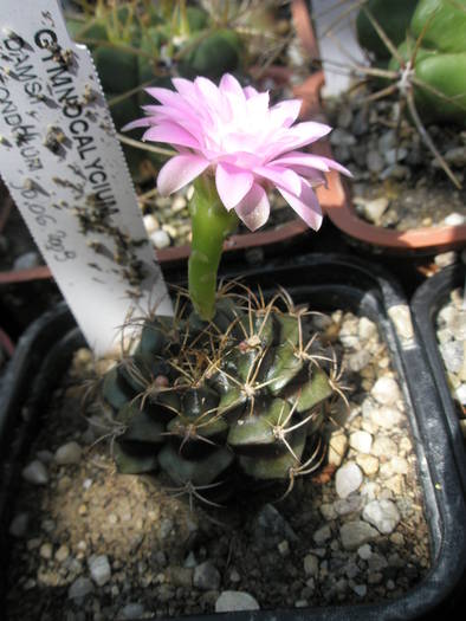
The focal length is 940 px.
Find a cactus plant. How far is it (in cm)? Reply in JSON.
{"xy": [228, 334], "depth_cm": 19.2}
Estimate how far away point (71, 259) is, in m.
0.223
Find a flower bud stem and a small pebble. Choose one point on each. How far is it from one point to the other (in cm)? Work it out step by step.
Flower bud stem: at (207, 244), depth ≈ 17.7 cm
Small pebble: at (348, 479), depth ≈ 21.3 cm
Offset across the image ≈ 5.9 cm
Depth offset = 21.3 − 17.7 = 3.6 cm
Distance = √(offset across the image² + depth offset²) = √(5.9² + 3.6²) = 6.9 cm
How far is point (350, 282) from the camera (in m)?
0.249
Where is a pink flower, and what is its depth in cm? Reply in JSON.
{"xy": [238, 147], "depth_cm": 16.3}
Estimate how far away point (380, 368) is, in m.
0.233
